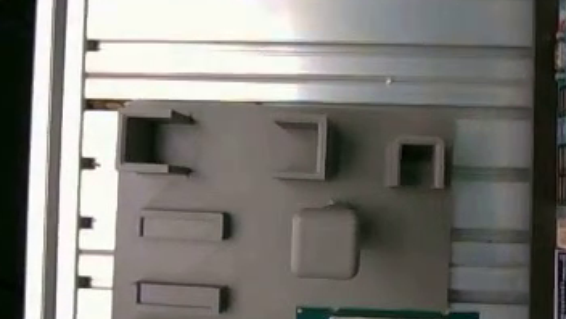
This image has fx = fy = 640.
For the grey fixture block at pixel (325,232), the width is 2.9 centimetres.
